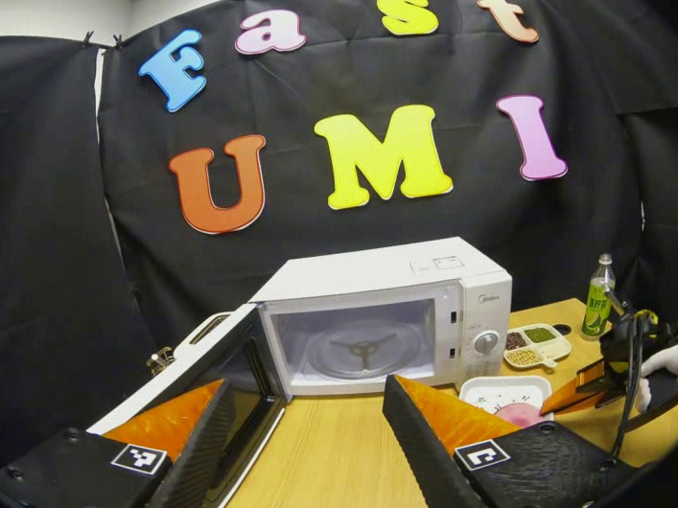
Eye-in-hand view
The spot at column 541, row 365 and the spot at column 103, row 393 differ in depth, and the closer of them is the spot at column 541, row 365.
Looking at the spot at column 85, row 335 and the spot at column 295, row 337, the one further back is the spot at column 85, row 335.
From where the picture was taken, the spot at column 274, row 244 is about 30.7 inches away.
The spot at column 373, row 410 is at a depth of 17.5 inches.
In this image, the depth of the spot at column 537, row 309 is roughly 25.9 inches.
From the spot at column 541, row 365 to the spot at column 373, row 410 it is 12.9 inches.
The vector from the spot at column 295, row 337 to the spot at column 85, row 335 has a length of 26.8 inches.
